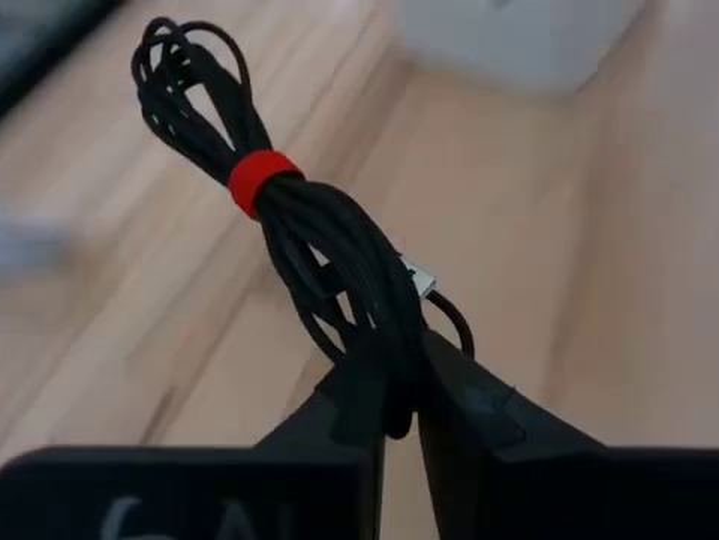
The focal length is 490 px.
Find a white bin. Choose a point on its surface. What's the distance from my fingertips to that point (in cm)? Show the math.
Where the fingertips would meet: at (406, 359), depth: about 11.0 cm
White bin: at (535, 44), depth: about 24.8 cm
Forward = object depth - fingertip depth = 24.8 - 11.0 = 13.8 cm
Right of the fingertips: about 7.9 cm
Down from the fingertips: about -13.8 cm
Distance = sqrt(forward^2 + right^2 + down^2) = sqrt(13.8^2 + 7.9^2 + (-13.8)^2) = 21.1 cm
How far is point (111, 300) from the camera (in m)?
0.241
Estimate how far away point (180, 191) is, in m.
0.276
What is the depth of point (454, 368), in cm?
8.5
